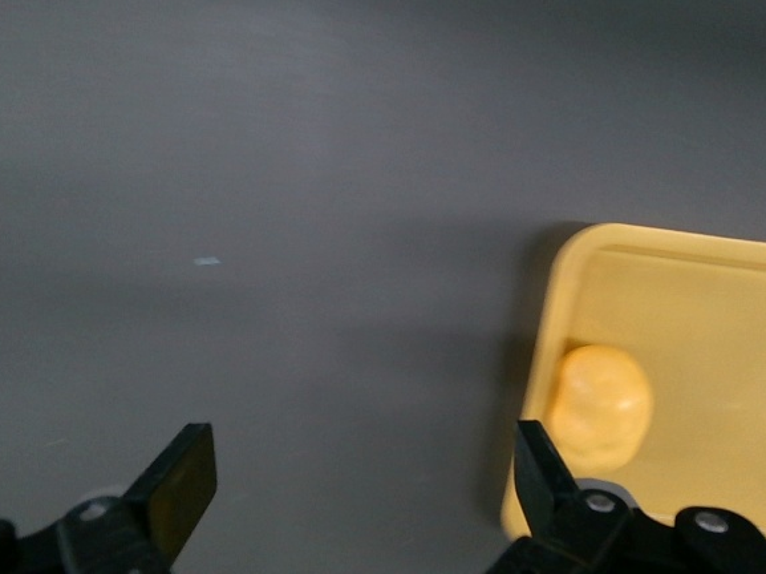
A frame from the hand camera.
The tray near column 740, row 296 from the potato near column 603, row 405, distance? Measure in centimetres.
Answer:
Approximately 13.3 centimeters.
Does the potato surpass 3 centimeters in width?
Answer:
Yes.
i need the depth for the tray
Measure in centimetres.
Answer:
Approximately 37.0 centimeters.
